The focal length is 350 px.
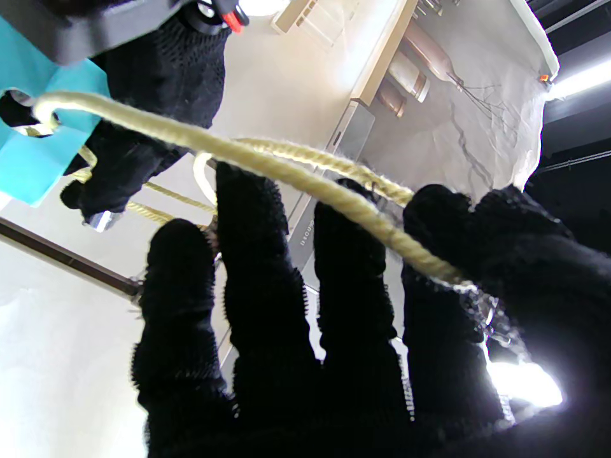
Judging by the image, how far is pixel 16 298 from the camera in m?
0.401

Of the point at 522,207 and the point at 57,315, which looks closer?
the point at 522,207

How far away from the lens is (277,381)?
8.6 cm

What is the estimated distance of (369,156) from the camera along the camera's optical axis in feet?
2.036

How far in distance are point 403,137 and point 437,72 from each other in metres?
0.196

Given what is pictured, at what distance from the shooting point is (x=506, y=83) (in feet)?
2.820

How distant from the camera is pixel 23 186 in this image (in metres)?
0.191

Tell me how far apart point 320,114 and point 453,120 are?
0.337 meters

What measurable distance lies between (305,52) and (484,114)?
477mm

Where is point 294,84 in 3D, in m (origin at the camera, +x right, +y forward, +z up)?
(-0.017, 0.569, 0.235)

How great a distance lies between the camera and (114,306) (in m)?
0.437

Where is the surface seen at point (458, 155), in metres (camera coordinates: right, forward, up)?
(0.335, 0.737, 0.160)

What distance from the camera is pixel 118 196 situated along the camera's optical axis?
0.192 m

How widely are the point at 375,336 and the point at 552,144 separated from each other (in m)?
2.042

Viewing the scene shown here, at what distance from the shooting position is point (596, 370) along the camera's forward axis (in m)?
0.048

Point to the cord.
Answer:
(282,177)

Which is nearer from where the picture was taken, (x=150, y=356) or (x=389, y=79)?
(x=150, y=356)

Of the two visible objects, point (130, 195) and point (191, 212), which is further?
point (191, 212)
